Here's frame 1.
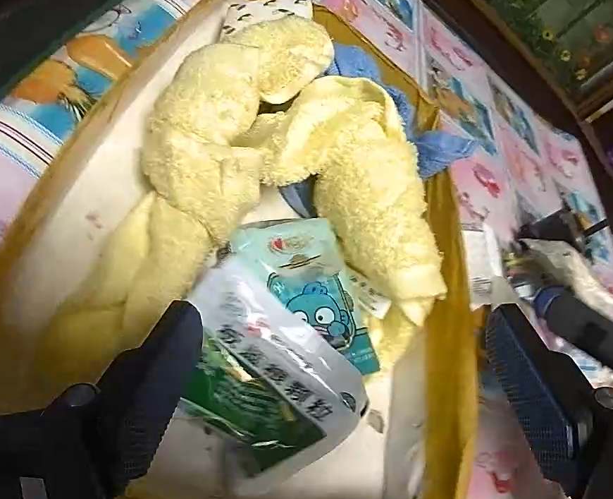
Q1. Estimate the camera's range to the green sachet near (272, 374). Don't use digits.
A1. Five inches.

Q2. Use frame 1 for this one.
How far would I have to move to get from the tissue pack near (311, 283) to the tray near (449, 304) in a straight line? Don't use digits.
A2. Three inches.

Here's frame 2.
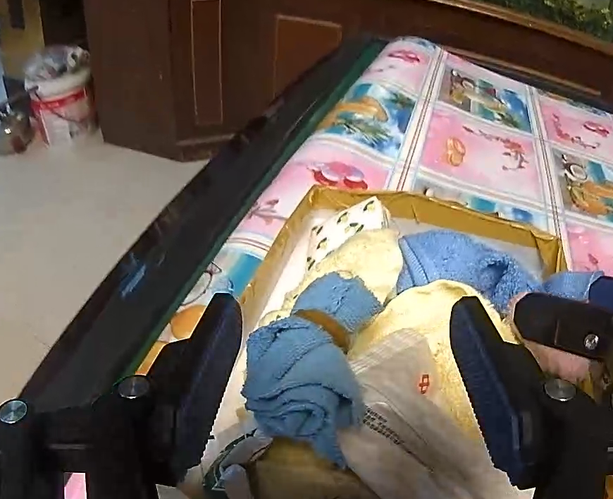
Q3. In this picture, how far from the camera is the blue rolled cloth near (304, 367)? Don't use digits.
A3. Six inches.

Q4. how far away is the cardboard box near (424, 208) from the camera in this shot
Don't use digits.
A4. Eleven inches.

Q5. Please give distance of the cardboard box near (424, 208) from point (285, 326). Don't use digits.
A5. Six inches.

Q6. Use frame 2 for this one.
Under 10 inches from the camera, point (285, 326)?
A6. Yep.

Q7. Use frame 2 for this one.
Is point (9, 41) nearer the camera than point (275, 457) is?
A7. Nope.

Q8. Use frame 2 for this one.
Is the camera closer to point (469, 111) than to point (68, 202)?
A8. Yep.

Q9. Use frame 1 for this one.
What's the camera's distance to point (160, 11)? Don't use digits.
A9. Nine inches.

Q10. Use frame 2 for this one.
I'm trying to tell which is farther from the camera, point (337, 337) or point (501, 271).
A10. Point (501, 271).

